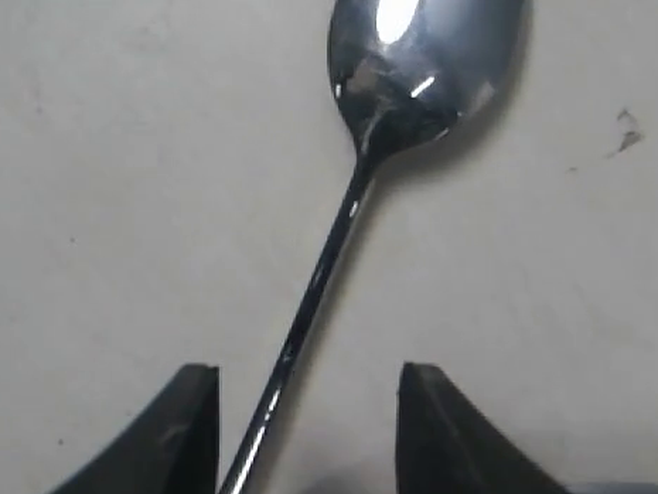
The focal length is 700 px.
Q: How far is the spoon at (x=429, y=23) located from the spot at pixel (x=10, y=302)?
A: 121 millimetres
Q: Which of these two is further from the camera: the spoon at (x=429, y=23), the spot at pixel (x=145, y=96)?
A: The spot at pixel (x=145, y=96)
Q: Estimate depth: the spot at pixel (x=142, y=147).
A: 170 millimetres
